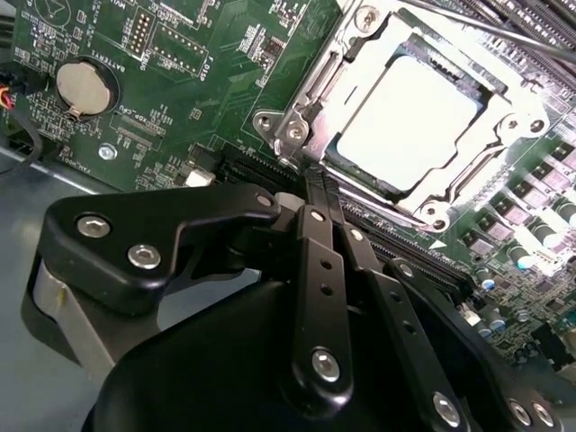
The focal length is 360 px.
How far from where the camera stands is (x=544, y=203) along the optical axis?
0.159 meters

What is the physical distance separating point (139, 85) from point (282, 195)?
71 mm

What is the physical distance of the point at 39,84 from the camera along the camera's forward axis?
0.135 m

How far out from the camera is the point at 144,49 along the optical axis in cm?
13.2

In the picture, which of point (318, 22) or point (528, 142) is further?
point (528, 142)

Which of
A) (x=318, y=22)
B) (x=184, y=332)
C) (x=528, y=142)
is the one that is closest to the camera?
(x=184, y=332)

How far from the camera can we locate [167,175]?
15.9 cm

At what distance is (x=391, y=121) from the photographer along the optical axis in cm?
13.5

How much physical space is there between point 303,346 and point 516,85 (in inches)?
5.10

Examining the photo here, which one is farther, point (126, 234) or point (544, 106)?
point (544, 106)

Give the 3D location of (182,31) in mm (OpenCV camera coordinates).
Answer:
(-38, -66, 129)

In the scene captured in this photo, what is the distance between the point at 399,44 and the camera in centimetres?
12.2

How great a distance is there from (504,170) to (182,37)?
141mm

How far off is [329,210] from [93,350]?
0.085 meters

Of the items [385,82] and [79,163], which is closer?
[385,82]

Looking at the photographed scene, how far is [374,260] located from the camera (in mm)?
113

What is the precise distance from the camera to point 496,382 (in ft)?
0.266

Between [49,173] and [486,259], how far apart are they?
20.8 cm

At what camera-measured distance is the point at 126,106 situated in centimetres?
14.4

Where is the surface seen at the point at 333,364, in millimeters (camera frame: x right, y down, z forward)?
(8, 27, 64)

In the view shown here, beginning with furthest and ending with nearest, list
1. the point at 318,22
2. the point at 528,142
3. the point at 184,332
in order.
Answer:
the point at 528,142 → the point at 318,22 → the point at 184,332

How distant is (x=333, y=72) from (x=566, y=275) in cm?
16.1

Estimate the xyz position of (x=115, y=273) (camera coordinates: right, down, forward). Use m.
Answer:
(-0.032, 0.011, 0.066)
